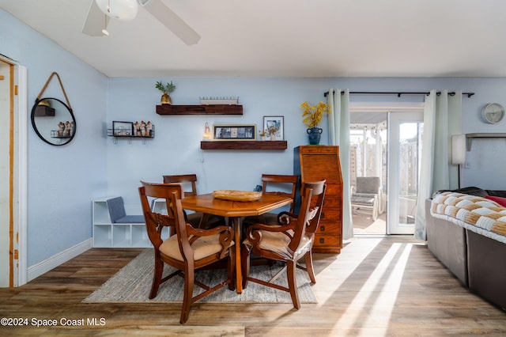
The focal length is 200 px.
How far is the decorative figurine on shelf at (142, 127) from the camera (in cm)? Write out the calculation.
Opposite edges: (142, 120), (142, 136)
True size ≈ 22.4 cm
Apparent size = 136 − 120 = 16 px
Distance from the camera = focal length × true size / apparent size = 200 × 22.4 / 16 = 280.0 cm
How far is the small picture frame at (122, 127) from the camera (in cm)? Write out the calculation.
Opposite edges: (112, 128), (133, 128)
True size ≈ 31.2 cm
Apparent size = 133 − 112 = 21 px
Distance from the camera = focal length × true size / apparent size = 200 × 31.2 / 21 = 297.1 cm
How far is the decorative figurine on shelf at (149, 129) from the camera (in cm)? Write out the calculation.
Opposite edges: (149, 120), (149, 136)
True size ≈ 23.6 cm
Apparent size = 136 − 120 = 16 px
Distance from the camera = focal length × true size / apparent size = 200 × 23.6 / 16 = 295.0 cm
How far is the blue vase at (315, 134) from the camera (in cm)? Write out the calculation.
Opposite edges: (314, 127), (314, 145)
True size ≈ 25.5 cm
Apparent size = 145 − 127 = 18 px
Distance from the camera = focal length × true size / apparent size = 200 × 25.5 / 18 = 283.3 cm
